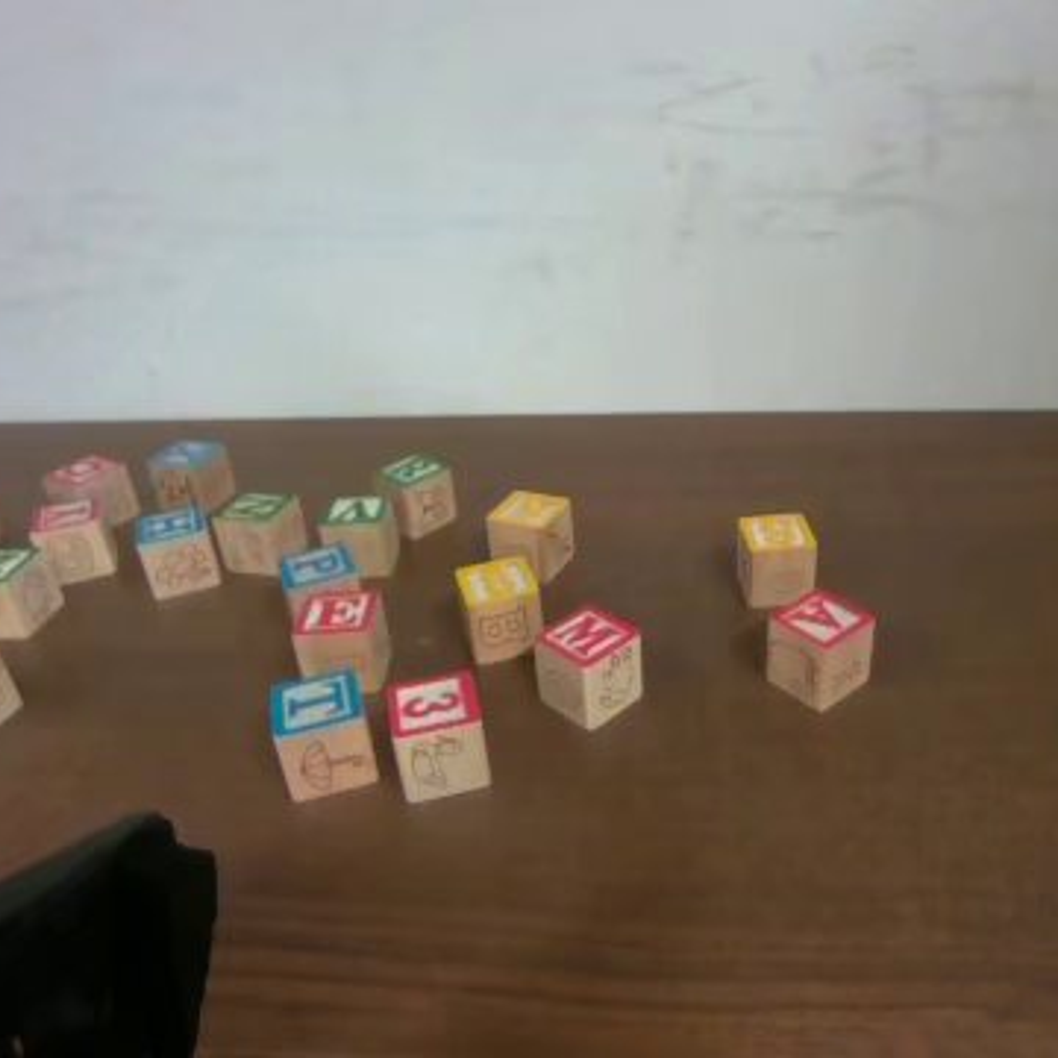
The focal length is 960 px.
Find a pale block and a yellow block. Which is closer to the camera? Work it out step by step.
Pale block: pixel (818, 659), depth ≈ 36.0 cm
Yellow block: pixel (498, 583), depth ≈ 39.9 cm
Depths: 36.0 < 39.9
Closer: pale block
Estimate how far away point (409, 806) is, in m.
0.332
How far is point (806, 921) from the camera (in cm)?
28.6
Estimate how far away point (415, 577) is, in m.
0.463
